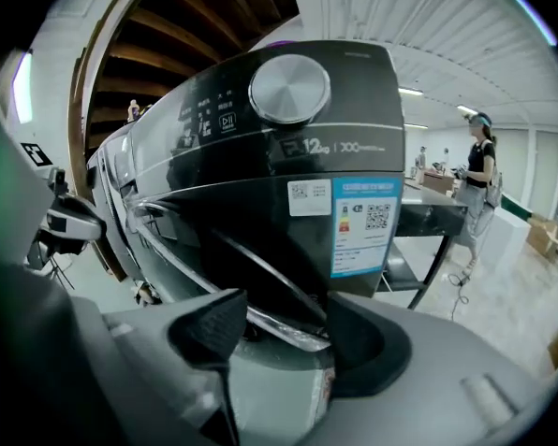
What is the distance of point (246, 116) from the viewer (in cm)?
10.4

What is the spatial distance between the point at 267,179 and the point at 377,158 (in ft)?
0.319

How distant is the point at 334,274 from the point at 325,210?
78 millimetres

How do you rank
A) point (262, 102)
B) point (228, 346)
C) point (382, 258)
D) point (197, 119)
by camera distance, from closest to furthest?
point (228, 346), point (262, 102), point (197, 119), point (382, 258)

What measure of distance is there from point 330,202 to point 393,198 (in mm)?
61

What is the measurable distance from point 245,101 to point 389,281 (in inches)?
38.30

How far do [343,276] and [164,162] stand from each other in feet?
0.856

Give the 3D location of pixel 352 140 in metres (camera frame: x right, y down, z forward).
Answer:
(0.058, -0.066, 0.095)

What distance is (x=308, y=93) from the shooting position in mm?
79

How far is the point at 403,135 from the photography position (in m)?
0.083

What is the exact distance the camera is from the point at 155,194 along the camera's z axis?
0.562ft

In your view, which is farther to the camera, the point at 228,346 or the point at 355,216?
the point at 355,216

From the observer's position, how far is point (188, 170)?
5.52 inches

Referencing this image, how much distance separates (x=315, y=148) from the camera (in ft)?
0.341

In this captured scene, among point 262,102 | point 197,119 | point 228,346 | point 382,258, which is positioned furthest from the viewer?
point 382,258

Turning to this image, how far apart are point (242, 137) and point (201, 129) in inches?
1.93

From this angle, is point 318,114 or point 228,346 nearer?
point 228,346

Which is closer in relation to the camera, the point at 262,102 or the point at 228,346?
the point at 228,346

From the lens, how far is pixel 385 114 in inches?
3.15

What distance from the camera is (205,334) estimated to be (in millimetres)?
53

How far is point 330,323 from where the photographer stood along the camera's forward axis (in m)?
0.084

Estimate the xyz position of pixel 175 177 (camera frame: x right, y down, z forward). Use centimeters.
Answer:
(-12.8, -5.6, 14.9)

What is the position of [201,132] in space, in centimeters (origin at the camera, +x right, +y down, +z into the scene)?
(-7.9, -9.1, 11.9)
